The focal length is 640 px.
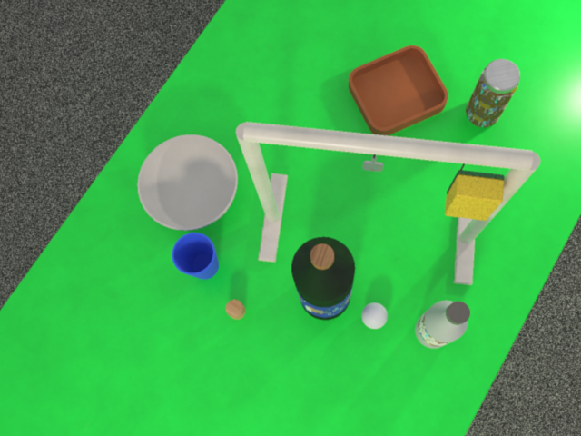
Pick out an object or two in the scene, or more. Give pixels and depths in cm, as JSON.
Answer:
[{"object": "bottle", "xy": [323, 277], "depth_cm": 83.1}, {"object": "sponge", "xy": [474, 194], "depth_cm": 79.2}, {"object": "cup", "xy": [195, 256], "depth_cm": 112.6}, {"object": "ball", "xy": [374, 315], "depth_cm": 104.3}]

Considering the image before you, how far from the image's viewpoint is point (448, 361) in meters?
1.057

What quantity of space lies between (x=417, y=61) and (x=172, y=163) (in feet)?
1.635

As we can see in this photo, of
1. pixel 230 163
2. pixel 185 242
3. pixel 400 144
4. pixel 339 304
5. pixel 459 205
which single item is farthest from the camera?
pixel 230 163

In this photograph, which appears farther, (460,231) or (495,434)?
(495,434)

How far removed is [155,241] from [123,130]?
118.1 centimetres

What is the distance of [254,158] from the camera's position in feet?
2.730

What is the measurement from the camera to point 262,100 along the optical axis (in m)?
1.209

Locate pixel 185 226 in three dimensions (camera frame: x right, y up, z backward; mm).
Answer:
(-183, -15, -1119)

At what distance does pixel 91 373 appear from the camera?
1090 mm

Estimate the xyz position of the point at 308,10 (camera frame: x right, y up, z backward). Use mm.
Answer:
(35, 408, -1256)

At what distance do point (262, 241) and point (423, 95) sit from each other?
40.5 centimetres

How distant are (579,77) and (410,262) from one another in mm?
479

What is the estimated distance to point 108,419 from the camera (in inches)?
42.02

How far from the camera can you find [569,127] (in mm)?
1156

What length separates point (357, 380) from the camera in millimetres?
1059

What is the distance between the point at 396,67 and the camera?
3.960 feet

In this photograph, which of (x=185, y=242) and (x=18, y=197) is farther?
(x=18, y=197)
